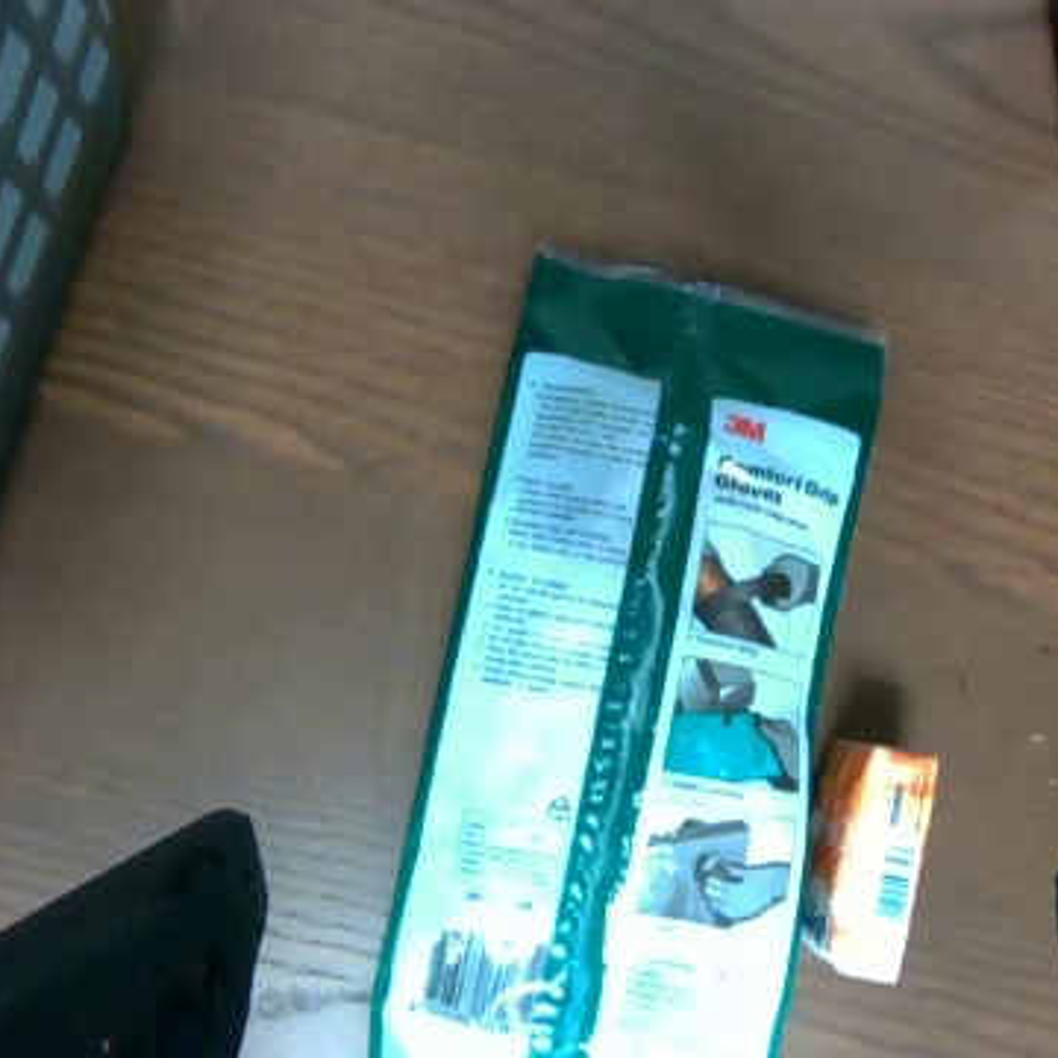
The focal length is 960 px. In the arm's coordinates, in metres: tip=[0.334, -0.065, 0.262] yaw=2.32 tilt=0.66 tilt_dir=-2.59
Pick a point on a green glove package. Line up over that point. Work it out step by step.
Green glove package: pixel (606, 827)
Where the gripper would land: (546, 757)
Offset right in the image ≈ 0.019 m
Offset up in the image ≈ -0.022 m
Image right, in the arm's axes = (cos(yaw), sin(yaw)) = (cos(2.32), sin(2.32)) = (-0.681, 0.732)
Image up, in the arm's axes = (-sin(yaw), cos(yaw)) = (-0.732, -0.681)
Move = offset right × image right + offset up × image up = 0.019 × (-0.681, 0.732) + (-0.022) × (-0.732, -0.681) = (0.003, 0.029) m
Target = tip + move = (0.334, -0.065) + (0.003, 0.029) = (0.337, -0.036) m
Distance to move = √(0.003² + 0.029²) = 0.029 m
Lined up already (within 0.02 m)? 0.029 ≥ 0.02, so no
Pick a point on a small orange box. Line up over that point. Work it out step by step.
Small orange box: pixel (874, 780)
Where the gripper would land: (546, 757)
Offset right in the image ≈ 0.109 m
Offset up in the image ≈ -0.006 m
Image right, in the arm's axes = (cos(yaw), sin(yaw)) = (cos(2.32), sin(2.32)) = (-0.681, 0.732)
Image up, in the arm's axes = (-sin(yaw), cos(yaw)) = (-0.732, -0.681)
Move = offset right × image right + offset up × image up = 0.109 × (-0.681, 0.732) + (-0.006) × (-0.732, -0.681) = (-0.070, 0.084) m
Target = tip + move = (0.334, -0.065) + (-0.070, 0.084) = (0.264, 0.019) m
Distance to move = √((-0.070)² + 0.084²) = 0.109 m
Lined up already (within 0.02 m)? 0.109 ≥ 0.02, so no
